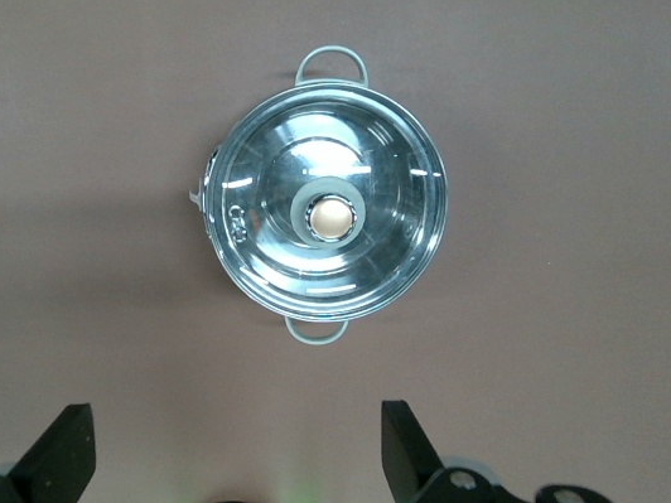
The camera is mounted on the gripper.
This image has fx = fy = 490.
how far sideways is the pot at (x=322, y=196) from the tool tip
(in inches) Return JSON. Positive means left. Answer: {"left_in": -2.4}
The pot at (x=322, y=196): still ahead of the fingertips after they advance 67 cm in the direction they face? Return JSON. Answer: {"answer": false}
